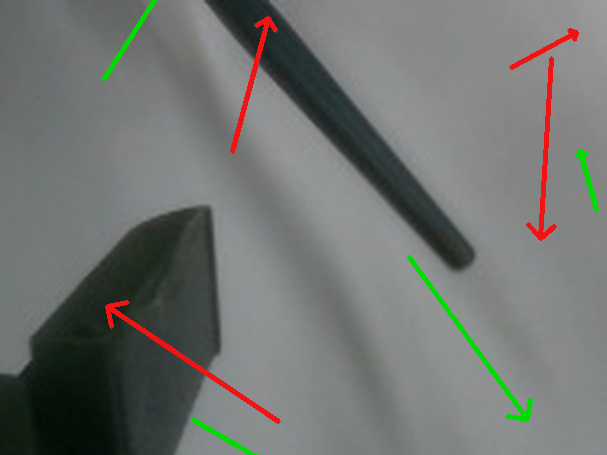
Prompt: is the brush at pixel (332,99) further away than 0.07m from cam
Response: yes

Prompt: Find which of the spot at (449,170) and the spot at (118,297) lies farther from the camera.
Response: spot at (449,170)

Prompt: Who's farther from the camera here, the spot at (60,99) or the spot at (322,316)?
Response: spot at (60,99)

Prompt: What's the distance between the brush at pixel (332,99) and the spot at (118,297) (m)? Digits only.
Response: 0.111

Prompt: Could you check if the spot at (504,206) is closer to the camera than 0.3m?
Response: yes

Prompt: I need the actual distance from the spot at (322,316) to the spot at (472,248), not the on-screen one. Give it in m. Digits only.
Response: 0.044

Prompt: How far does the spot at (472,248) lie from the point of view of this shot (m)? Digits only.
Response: 0.189

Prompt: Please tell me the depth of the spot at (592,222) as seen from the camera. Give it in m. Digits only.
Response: 0.203

